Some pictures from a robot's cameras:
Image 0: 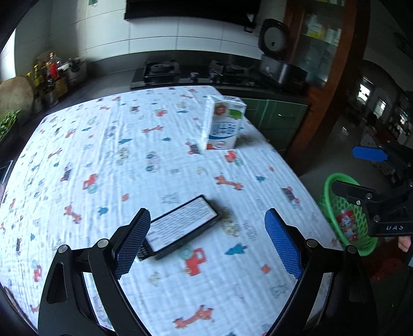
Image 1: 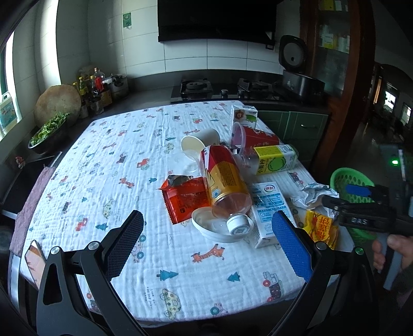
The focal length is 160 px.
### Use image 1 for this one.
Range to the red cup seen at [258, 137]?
The red cup seen at [258, 137] sits about 35.3 cm away.

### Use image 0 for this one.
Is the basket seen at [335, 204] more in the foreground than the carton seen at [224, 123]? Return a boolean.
False

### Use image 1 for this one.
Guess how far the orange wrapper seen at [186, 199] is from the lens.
I'd say 26.6 cm.

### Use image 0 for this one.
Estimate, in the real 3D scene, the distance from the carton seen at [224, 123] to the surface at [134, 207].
It comes to 21.9 cm.

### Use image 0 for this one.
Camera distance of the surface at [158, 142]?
Roughly 33.1 cm.

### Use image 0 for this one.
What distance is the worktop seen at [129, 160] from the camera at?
28.5 cm.

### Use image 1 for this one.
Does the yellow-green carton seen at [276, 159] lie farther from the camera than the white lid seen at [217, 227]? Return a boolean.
True

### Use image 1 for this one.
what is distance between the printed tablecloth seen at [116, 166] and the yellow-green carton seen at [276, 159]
Approximately 40.3 cm.

